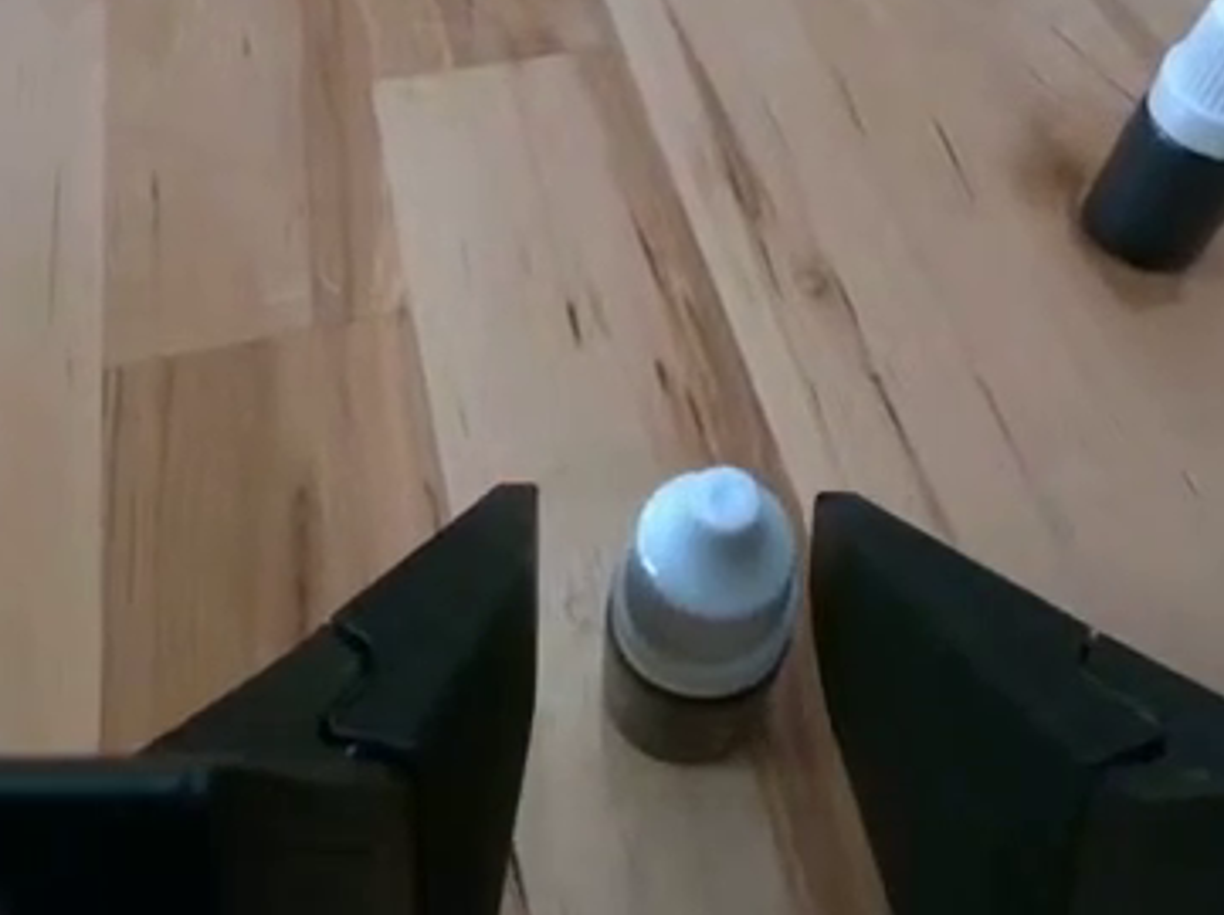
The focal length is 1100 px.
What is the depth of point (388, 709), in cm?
6.4
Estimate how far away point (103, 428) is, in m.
0.15
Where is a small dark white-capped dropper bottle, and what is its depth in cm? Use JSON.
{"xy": [1215, 113], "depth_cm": 14.2}
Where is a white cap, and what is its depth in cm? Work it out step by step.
Location: (703, 604)
Opposite edges: (618, 582), (795, 582)
Apparent span = 795 - 618 = 177 px
Physical span ≈ 1.5 cm
Depth = focal length · physical span / apparent span = 1100 · 1.5 / 177 = 9.3 cm
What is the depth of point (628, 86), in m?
0.19
